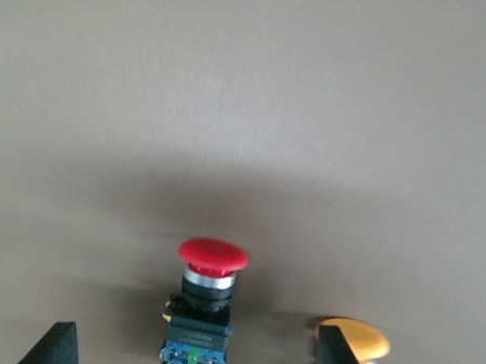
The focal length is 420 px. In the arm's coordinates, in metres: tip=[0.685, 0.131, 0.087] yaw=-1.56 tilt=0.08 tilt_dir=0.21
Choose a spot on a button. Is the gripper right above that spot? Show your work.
Button: pixel (205, 325)
Spot straight below the gripper: (208, 291)
Offset right in the image: about -0.002 m
Offset up in the image: about -0.019 m
Image right, in the arm's axes = (cos(yaw), sin(yaw)) = (cos(-1.56), sin(-1.56)) = (0.011, -1.000)
Image up, in the arm's axes = (-sin(yaw), cos(yaw)) = (1.000, 0.011)
Move = offset right * image right + offset up * image up = -0.002 * (0.011, -1.000) + (-0.019) * (1.000, 0.011) = (-0.019, 0.002) m
New position = tip + move = (0.685, 0.131) + (-0.019, 0.002) = (0.666, 0.133) m
Distance to move = sqrt((-0.019)^2 + 0.002^2) = 0.019 m
Lined up (within 0.02 m)? 0.019 < 0.02, so yes
